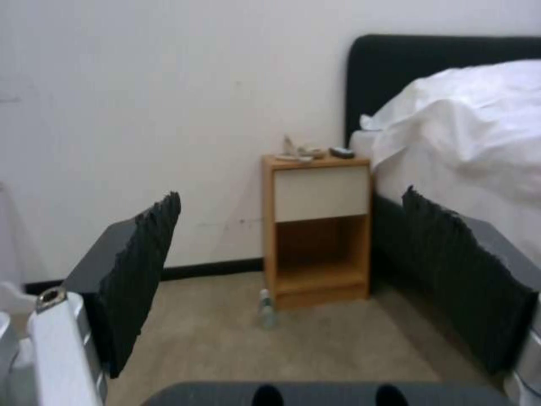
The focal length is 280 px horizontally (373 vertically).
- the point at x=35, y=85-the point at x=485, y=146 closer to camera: The point at x=485, y=146
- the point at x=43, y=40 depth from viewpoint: 1094 millimetres
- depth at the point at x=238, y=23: 1210 millimetres
